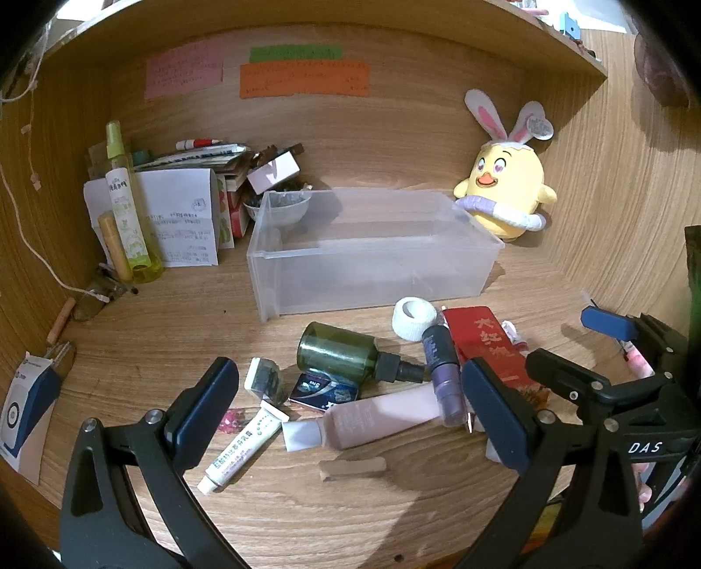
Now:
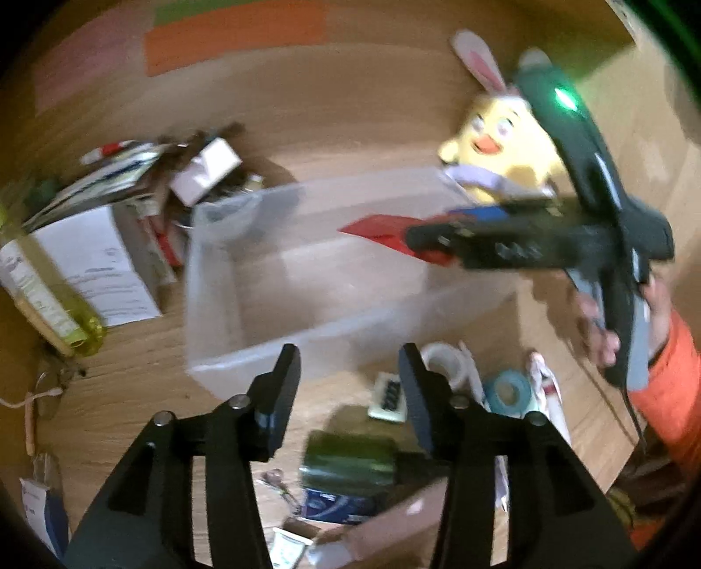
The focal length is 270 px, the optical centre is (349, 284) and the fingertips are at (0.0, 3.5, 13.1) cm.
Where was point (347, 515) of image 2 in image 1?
[326, 402]
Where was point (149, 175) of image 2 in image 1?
[235, 162]
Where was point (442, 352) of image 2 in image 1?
[422, 303]
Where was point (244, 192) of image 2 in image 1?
[300, 191]
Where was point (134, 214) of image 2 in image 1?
[219, 186]
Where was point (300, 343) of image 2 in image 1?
[327, 254]
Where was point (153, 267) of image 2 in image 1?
[220, 231]
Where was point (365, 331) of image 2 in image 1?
[375, 263]
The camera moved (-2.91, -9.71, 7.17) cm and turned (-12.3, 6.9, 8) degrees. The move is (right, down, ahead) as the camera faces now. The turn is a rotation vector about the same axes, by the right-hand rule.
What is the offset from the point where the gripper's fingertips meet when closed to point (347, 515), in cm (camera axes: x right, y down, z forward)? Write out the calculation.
Same point in image 1: (326, 402)
Lens distortion: too large to triangulate
Estimated depth ≈ 12.4 cm
Right of the camera ≈ -0.2 cm
Down from the camera ≈ 14.7 cm
From the fingertips = (right, down, depth) − fingertips = (-0.2, 14.7, 12.4) − (0.0, 3.5, 13.1) = (-0.2, 11.2, -0.7) cm
Between the fingers? no
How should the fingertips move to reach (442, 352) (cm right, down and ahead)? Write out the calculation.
Same point in image 1: (422, 303)
Lens distortion: small
Corrected for the turn = (422, 303) rotated by (12.3, -6.9, -8) degrees = (387, 237)
Shift in y = 237 − 352 = -115 px
Pixels from centre = 237 − 284 = -47 px
Depth = (focal length × move down − pixels from centre × move ahead) / shift = (270 × (-9.71) − (-47) × 7.17) / (-115) = (-2621.7 − (-336.99)) / (-115) = -2284.71 / (-115) = 19.9 cm
Right of the camera ≈ 7.2 cm
Down from the camera ≈ 5.3 cm
From the fingertips = (right, down, depth) − fingertips = (7.2, 5.3, 19.9) − (0.0, 3.5, 13.1) = (7.2, 1.8, 6.8) cm
Between the fingers? no
